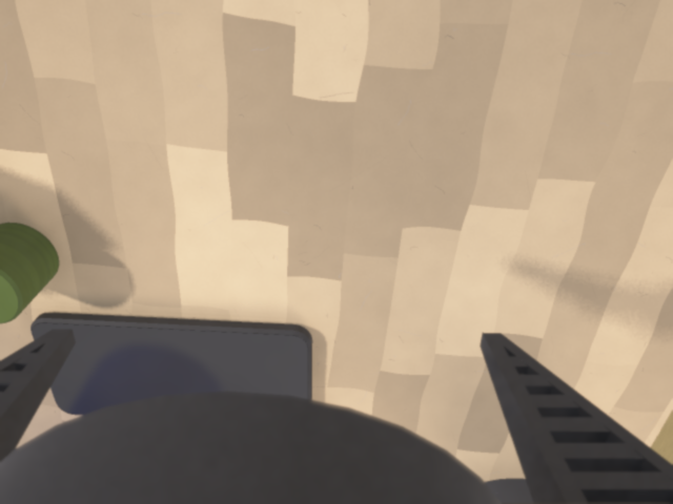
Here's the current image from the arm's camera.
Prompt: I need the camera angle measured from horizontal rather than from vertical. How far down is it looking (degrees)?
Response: ~59 deg

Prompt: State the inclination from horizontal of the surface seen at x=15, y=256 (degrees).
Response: ~90 deg

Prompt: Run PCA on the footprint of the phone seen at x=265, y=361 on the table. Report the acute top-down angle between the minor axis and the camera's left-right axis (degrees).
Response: ~87 deg

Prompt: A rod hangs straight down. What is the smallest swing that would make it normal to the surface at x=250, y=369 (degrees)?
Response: ~0 deg

